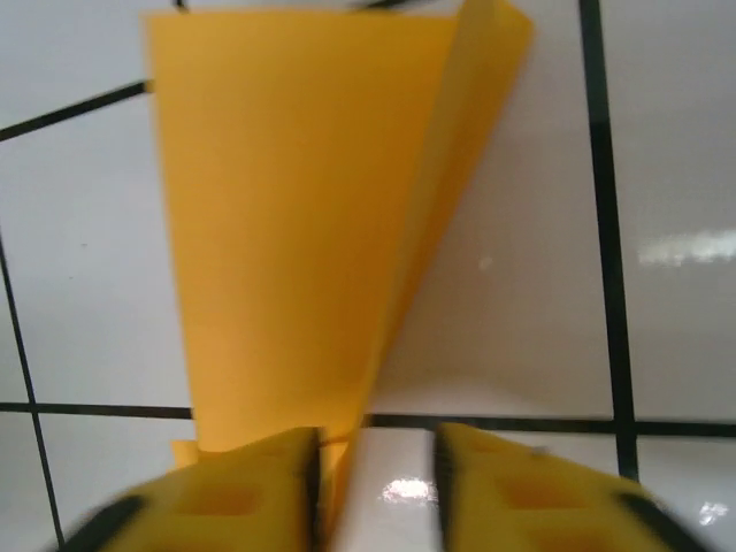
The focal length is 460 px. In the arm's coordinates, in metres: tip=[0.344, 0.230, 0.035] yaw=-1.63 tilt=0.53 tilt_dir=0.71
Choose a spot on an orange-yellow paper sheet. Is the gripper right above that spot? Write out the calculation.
Orange-yellow paper sheet: at (323, 135)
Going straight down, the gripper lands at: (412, 408)
Gap right in the picture: about -0.019 m
Gap up in the picture: about 0.068 m
Picture right, in the arm's axes = (cos(yaw), sin(yaw)) = (cos(-1.63), sin(-1.63)) = (-0.059, -0.998)
Picture up, in the arm's axes = (-sin(yaw), cos(yaw)) = (0.998, -0.059)
Move = gap right * picture right + gap up * picture up = -0.019 * (-0.059, -0.998) + 0.068 * (0.998, -0.059) = (0.069, 0.015) m
New position = tip + move = (0.344, 0.230) + (0.069, 0.015) = (0.413, 0.245) m
Length of the move = sqrt(0.069^2 + 0.015^2) = 0.071 m
Lined up (within 0.02 m)? 0.071 >= 0.02, so no
